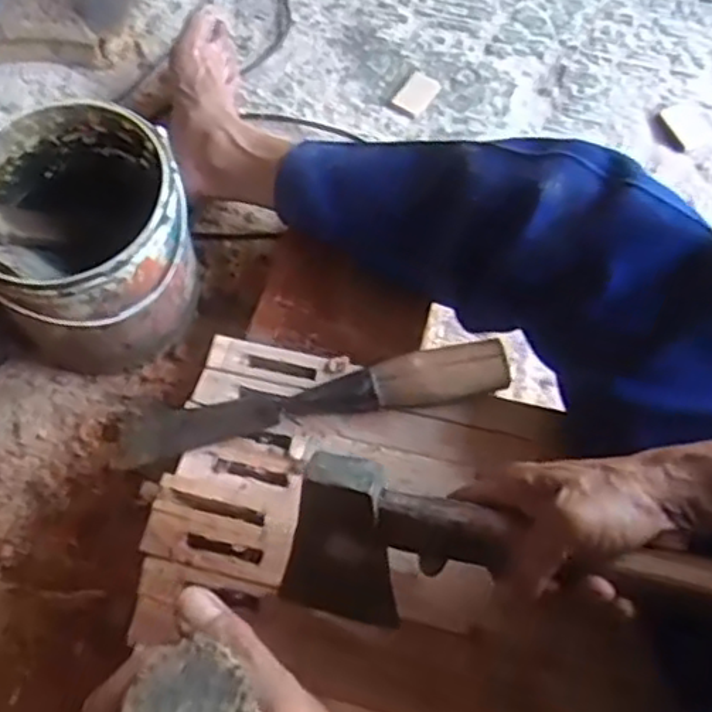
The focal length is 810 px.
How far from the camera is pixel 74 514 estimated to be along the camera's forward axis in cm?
71.9

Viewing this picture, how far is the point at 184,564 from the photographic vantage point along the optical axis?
57.5 cm

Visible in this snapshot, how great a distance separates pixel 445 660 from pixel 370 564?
0.082 m

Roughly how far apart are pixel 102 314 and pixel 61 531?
19.7 centimetres

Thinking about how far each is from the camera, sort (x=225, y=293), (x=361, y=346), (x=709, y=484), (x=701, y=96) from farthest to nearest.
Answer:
(x=701, y=96) > (x=225, y=293) > (x=361, y=346) > (x=709, y=484)

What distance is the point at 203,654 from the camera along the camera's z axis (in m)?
0.324

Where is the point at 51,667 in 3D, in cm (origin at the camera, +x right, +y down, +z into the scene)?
(-24.4, 24.6, 66.8)

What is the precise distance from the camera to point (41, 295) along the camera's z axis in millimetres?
611

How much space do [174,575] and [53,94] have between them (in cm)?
60.0

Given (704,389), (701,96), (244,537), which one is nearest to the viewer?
(704,389)

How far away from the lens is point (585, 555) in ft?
1.523

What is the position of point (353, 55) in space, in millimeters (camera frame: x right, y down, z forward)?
(-3, -356, 934)

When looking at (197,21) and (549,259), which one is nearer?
(549,259)

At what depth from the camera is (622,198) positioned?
54.9 cm

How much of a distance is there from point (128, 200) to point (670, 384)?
1.841 ft

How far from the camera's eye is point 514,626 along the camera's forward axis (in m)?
0.561

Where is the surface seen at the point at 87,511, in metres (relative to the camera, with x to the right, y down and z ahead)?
(-0.237, 0.135, 0.721)

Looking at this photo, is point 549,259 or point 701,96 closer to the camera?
point 549,259

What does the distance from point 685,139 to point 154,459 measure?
26.43 inches

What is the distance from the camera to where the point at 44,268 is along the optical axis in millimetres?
659

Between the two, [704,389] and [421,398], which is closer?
[704,389]

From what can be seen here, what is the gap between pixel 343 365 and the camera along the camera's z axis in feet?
2.062

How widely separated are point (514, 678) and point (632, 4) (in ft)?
2.671
